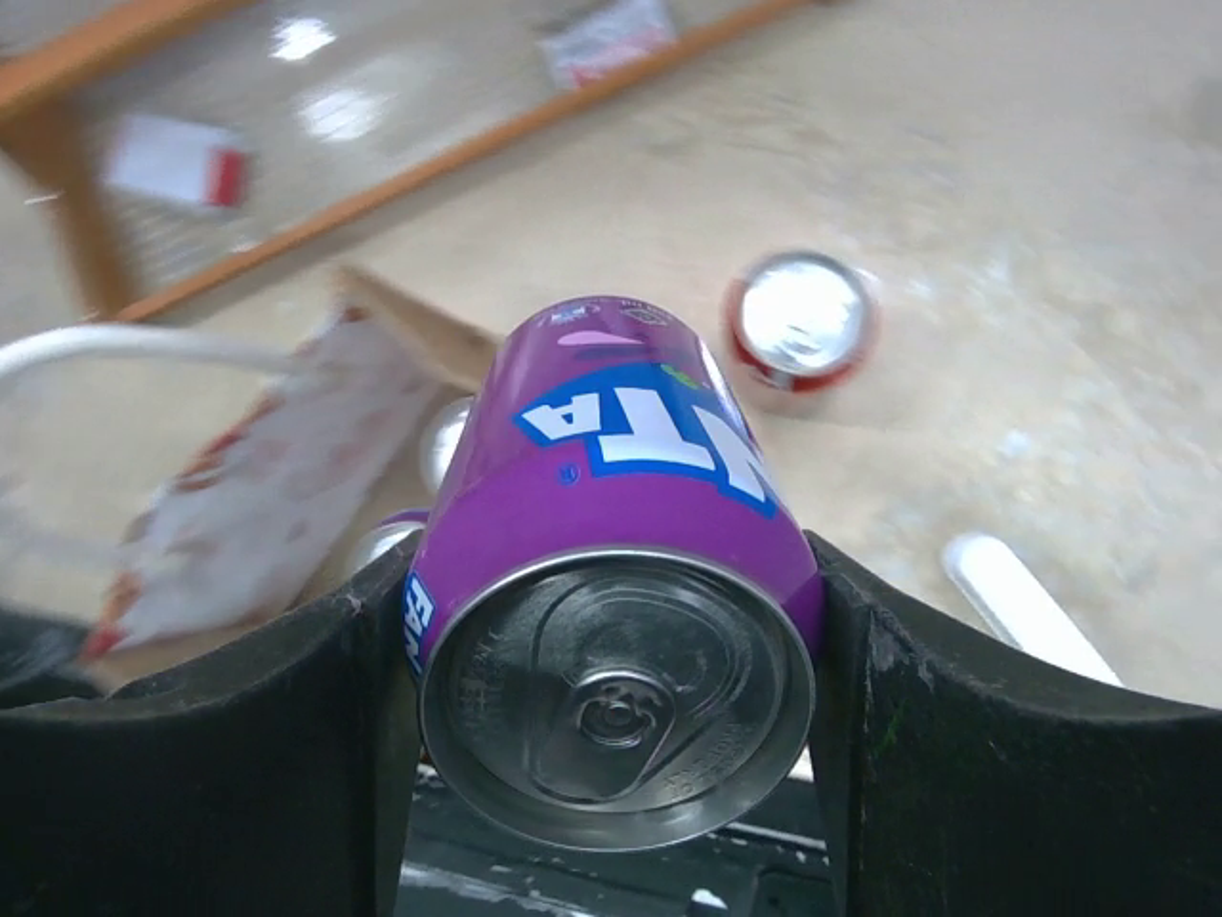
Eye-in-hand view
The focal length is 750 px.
Please work out how wide the purple can located at (613, 593) is. Use cm. Answer: 6.0 centimetres.
